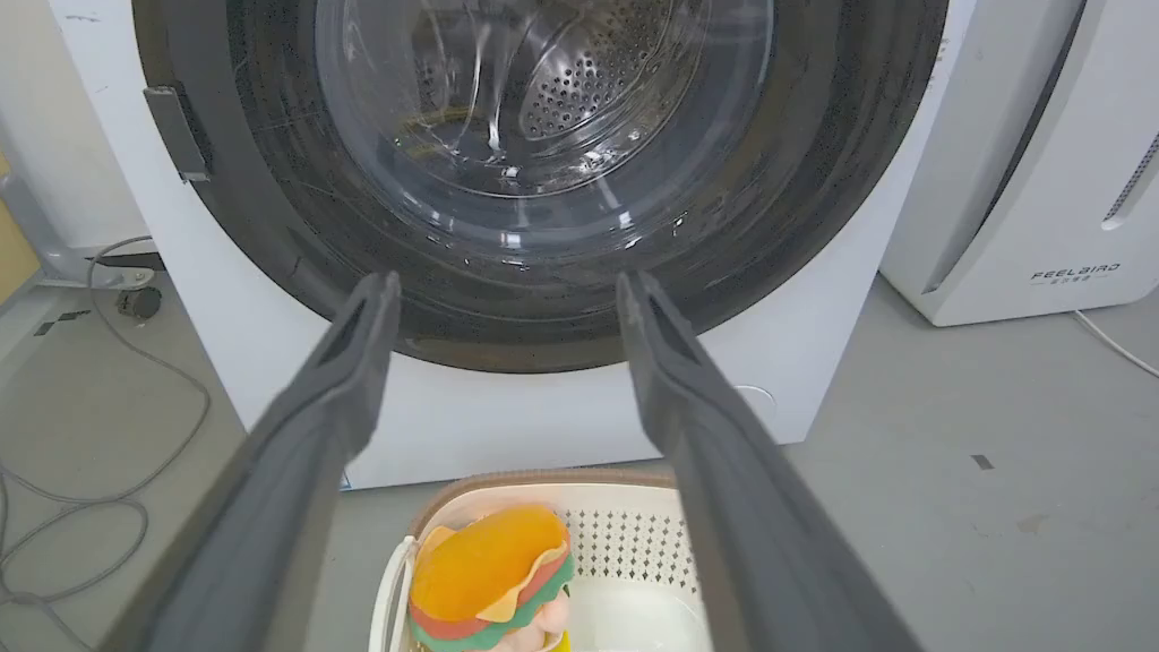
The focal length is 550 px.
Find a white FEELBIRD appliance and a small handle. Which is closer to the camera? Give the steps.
White FEELBIRD appliance: pixel (1080, 87), depth: about 56.1 cm
Small handle: pixel (178, 130), depth: about 33.5 cm
Comparison: 33.5 < 56.1
Closer: small handle
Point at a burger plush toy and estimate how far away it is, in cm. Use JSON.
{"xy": [492, 574], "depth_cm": 41.2}
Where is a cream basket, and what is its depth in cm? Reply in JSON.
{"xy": [638, 529], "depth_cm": 49.9}
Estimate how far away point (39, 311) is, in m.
0.950
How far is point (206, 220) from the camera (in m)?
0.406
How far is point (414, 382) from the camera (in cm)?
51.9
